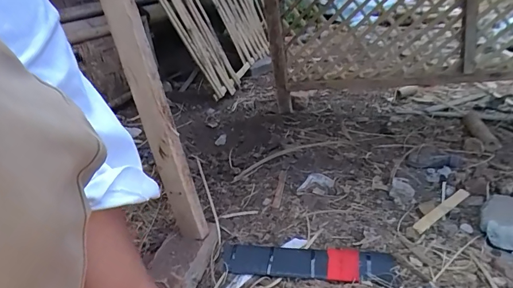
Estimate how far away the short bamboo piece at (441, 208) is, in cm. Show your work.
Endpoints: (415, 230), (465, 190)
True size ≈ 13.4 cm
Size in the image = √((465 - 415)² + (230 - 190)²) = 64 px
Focal length ≈ 380 px
Distance from the camera = focal length × true size / size in the image = 380 × 13.4 / 64 = 79.6 cm
